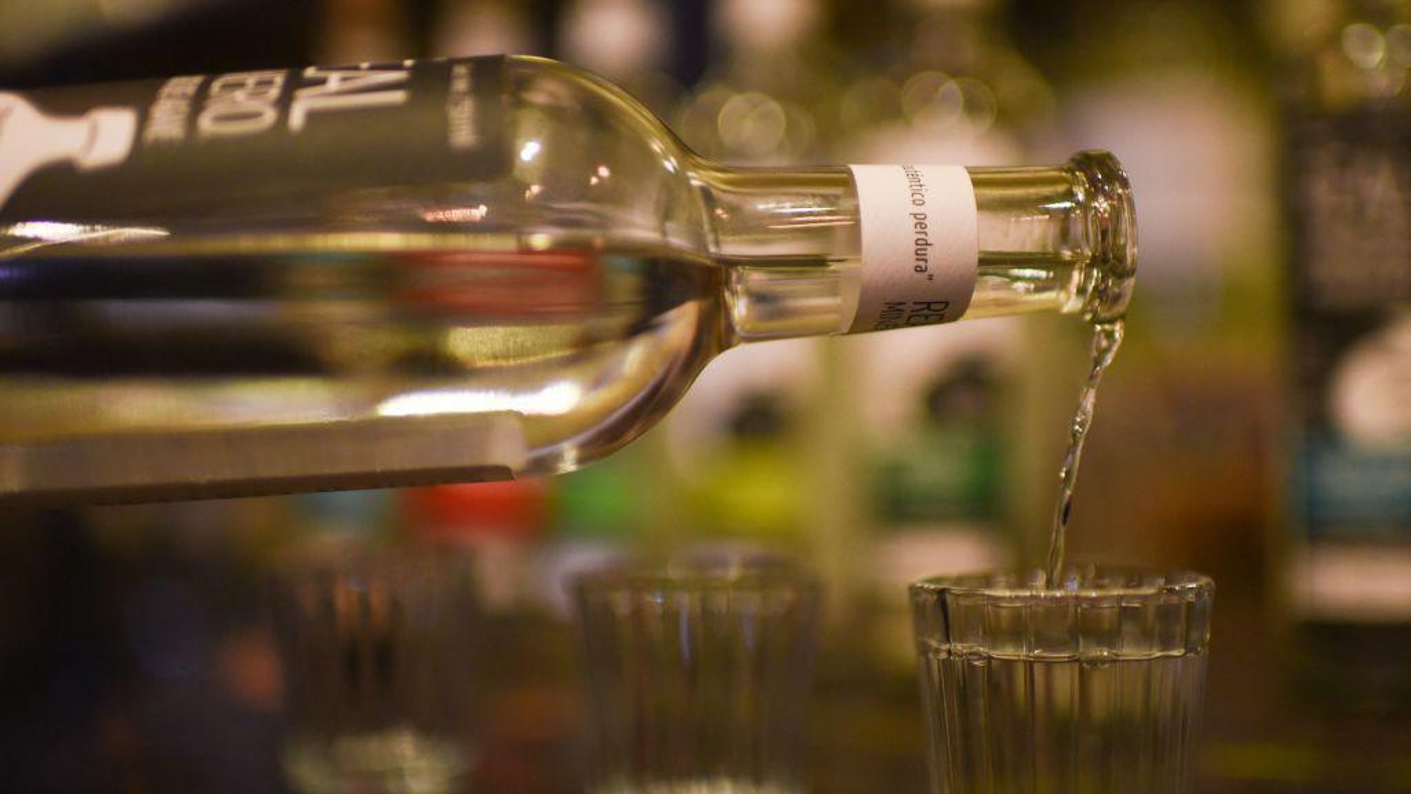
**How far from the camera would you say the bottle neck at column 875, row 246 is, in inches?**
14.7 inches.

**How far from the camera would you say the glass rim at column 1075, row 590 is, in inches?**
13.9 inches.

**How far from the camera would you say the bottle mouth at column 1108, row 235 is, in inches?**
15.2 inches.

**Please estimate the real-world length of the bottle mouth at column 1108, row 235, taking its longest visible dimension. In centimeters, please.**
Looks like 2.9 centimeters.

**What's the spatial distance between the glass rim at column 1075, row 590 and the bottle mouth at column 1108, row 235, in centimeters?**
It comes to 6.9 centimeters.

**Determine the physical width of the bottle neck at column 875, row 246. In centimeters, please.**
Close to 2.6 centimeters.

